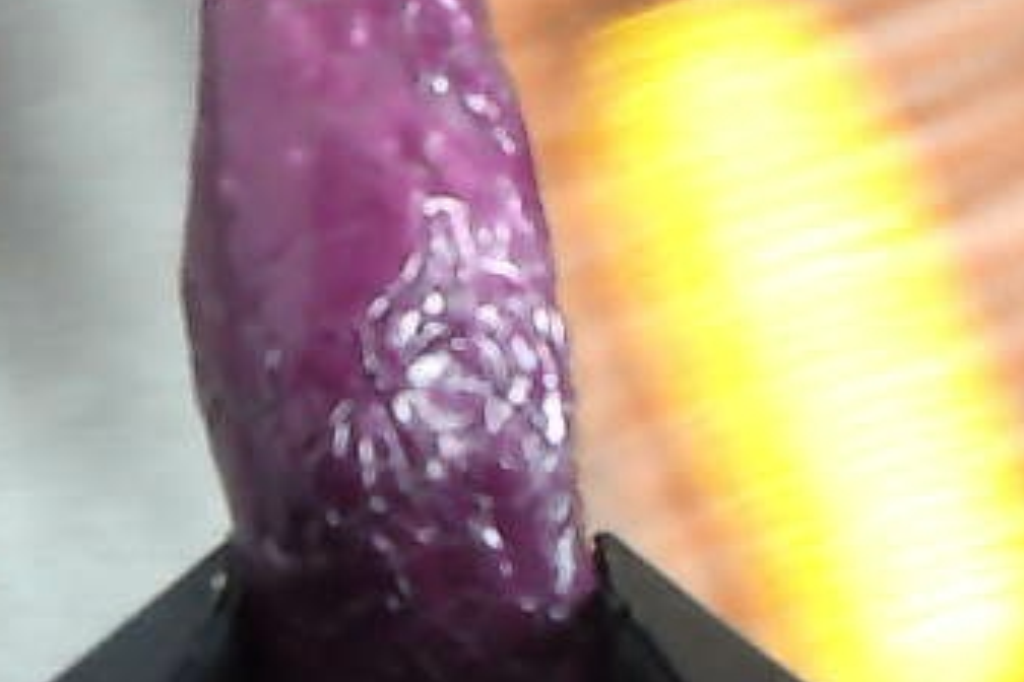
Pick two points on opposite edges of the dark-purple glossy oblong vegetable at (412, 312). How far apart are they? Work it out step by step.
Physical size: about 2.9 cm
Edge pixels: (192, 346), (557, 290)
Size in pixels = sqrt((557 - 192)^2 + (346 - 290)^2) = 369 px
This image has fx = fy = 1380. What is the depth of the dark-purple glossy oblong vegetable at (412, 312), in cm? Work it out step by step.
Depth = focal length * physical size / size in pixels = 1380 * 2.9 / 369 = 10.8 cm
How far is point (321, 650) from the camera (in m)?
0.110
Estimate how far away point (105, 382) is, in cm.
35.5
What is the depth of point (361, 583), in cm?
10.7
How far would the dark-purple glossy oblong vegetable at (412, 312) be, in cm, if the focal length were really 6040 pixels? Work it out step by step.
Depth = focal length * physical size / size in pixels = 6040 * 2.9 / 369 = 47.5 cm
